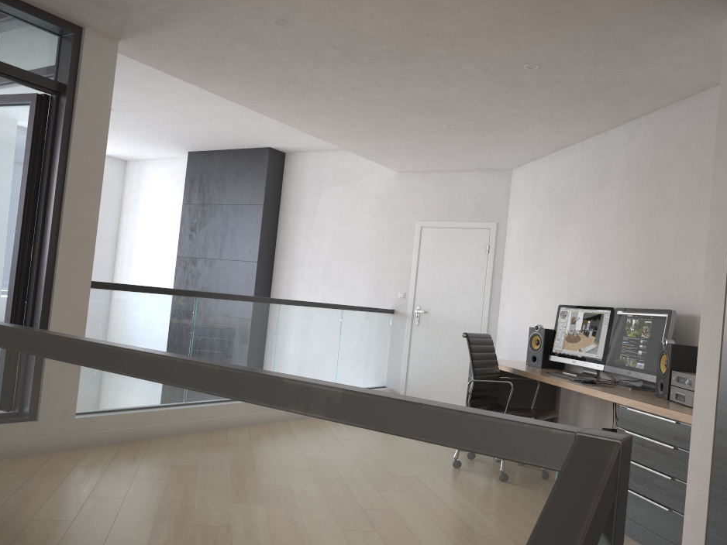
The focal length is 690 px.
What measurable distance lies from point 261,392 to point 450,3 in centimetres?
297

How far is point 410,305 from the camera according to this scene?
779 cm

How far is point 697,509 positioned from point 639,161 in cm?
268

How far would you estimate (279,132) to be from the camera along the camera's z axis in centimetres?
794

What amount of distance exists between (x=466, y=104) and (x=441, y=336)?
10.1 feet

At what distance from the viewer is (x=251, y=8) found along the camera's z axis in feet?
12.6

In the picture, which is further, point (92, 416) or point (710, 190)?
point (710, 190)

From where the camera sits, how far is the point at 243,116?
290 inches

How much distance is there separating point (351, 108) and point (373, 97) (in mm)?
411

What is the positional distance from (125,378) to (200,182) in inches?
332

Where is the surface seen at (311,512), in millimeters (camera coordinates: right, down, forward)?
(-77, 360, 1028)

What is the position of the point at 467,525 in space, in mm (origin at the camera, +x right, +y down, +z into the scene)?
(136, 329, 893)

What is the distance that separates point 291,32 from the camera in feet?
13.5

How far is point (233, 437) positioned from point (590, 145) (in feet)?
17.2

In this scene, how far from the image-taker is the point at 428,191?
308 inches

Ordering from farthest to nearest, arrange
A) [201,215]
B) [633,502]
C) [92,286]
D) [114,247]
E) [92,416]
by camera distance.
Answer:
[114,247] → [201,215] → [92,286] → [633,502] → [92,416]

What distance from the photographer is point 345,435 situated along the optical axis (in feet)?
3.31

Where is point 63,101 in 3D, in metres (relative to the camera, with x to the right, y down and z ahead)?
(-1.89, -1.07, 4.32)

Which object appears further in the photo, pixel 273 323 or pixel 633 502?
pixel 273 323

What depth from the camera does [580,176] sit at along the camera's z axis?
5860 millimetres

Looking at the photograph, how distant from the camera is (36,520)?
4.58 ft

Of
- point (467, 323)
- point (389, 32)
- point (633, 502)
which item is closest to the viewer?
point (633, 502)

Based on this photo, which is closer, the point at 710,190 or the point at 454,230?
the point at 710,190
